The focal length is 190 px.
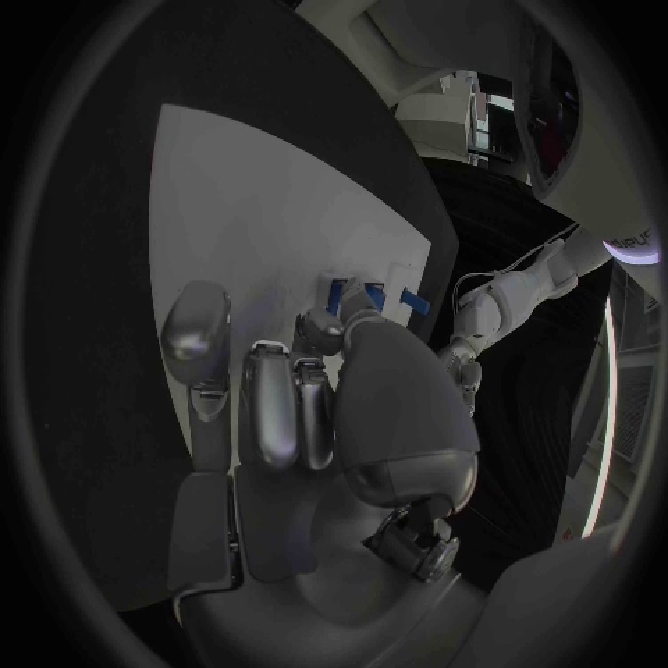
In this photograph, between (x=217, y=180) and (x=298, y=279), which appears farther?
(x=298, y=279)

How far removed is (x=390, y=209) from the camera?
0.611ft

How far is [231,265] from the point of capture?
0.311 ft

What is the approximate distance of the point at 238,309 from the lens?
0.352ft

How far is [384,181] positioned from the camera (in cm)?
16.5

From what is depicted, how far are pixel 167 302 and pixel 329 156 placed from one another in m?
0.13

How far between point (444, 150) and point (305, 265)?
64.16 inches

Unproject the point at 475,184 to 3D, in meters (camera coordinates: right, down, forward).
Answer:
(1.030, -0.834, 0.918)

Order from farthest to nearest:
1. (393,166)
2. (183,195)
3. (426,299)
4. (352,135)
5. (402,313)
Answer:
(426,299) > (402,313) > (393,166) > (352,135) > (183,195)

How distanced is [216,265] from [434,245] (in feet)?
1.34

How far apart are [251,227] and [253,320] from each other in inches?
1.89

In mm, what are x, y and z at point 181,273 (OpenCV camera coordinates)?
(-74, -24, 75)

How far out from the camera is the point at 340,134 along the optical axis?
0.362 feet

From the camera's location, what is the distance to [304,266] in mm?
132

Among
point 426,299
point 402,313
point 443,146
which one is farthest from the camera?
point 443,146

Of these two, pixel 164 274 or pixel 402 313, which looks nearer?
pixel 164 274

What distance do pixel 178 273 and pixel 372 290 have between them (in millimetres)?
149

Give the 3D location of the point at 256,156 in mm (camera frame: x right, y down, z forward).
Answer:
(-39, -77, 81)

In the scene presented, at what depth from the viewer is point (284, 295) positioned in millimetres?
129

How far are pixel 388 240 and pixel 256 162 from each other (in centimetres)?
16.4

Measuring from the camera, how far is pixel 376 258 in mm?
196

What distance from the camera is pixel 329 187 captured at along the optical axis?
122 millimetres

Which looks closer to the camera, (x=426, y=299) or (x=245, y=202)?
(x=245, y=202)
